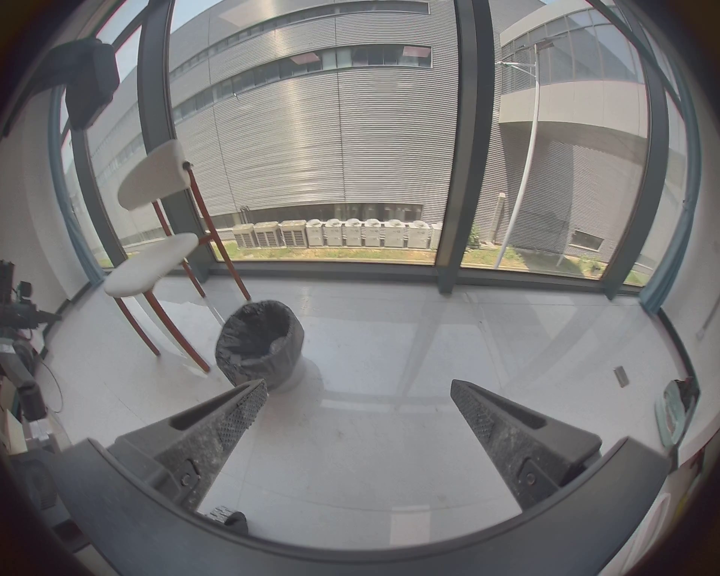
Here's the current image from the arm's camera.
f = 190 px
How far does the point at (384, 426) lie from the point of view of this shot?

About 49.1 cm

How far does the point at (302, 287) lie from the point of view of this shot?

About 99.4 cm

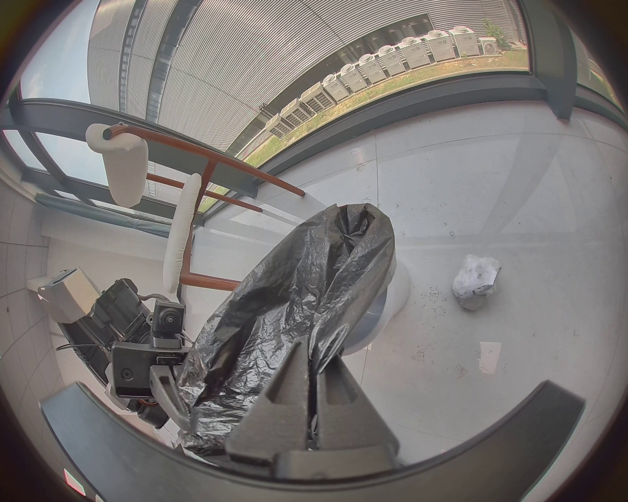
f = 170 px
How far does the point at (401, 345) lie from the point of view of this shot?

About 33.3 cm

How far does the point at (447, 149) lie from the point of view of this shot?

About 33.6 cm

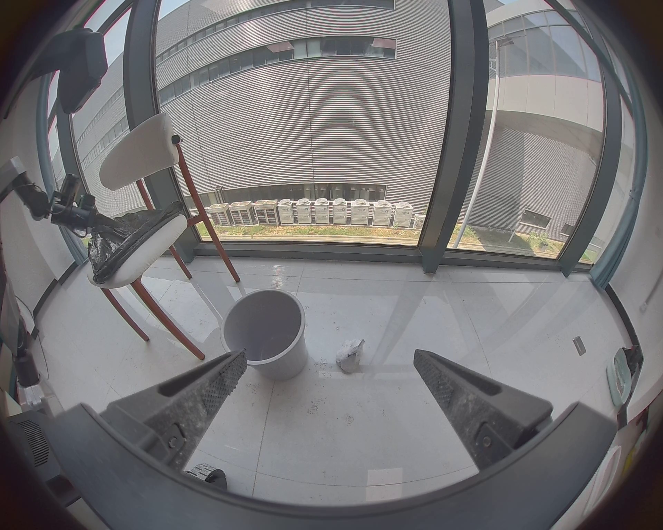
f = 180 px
How far does the point at (261, 275) lie from the point of view of this shot?

About 87.7 cm

How far does the point at (353, 277) lie from the point of view of this shot?

About 84.8 cm

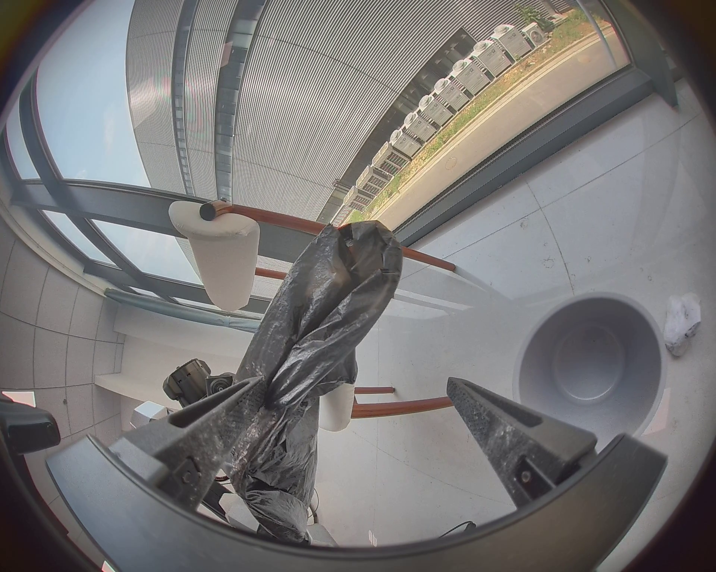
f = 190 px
How far does the point at (509, 364) lie from the point of view of this shot?

About 37.9 cm

How far does the point at (223, 353) lie from the point of view of this shot?

About 226.2 cm

